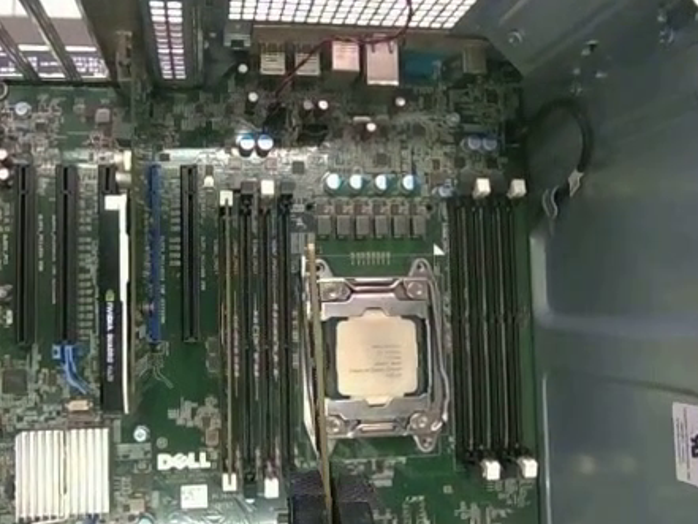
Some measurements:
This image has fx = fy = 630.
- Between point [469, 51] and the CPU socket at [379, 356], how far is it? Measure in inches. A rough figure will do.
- 7 inches
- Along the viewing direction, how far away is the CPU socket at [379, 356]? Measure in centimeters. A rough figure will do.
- 33 centimeters
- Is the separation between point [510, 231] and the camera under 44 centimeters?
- yes
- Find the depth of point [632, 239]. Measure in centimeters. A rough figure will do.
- 28 centimeters
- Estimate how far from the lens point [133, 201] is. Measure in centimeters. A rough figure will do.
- 25 centimeters
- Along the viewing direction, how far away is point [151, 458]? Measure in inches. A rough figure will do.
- 12 inches
